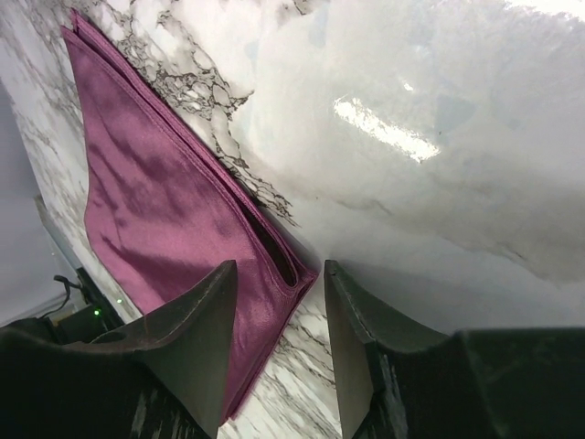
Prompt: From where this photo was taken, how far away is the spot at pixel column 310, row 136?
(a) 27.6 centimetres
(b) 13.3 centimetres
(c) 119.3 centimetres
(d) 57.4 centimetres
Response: b

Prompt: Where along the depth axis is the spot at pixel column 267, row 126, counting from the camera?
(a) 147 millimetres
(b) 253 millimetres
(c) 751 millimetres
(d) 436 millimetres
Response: a

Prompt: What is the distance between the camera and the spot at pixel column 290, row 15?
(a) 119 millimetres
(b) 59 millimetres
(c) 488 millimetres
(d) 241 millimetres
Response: a

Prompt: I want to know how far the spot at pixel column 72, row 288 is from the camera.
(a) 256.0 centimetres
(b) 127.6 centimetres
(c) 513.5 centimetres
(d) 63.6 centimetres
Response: d

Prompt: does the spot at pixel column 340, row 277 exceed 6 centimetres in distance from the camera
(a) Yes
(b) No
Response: a

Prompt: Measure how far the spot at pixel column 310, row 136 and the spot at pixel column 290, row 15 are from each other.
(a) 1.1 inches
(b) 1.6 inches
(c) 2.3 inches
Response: b

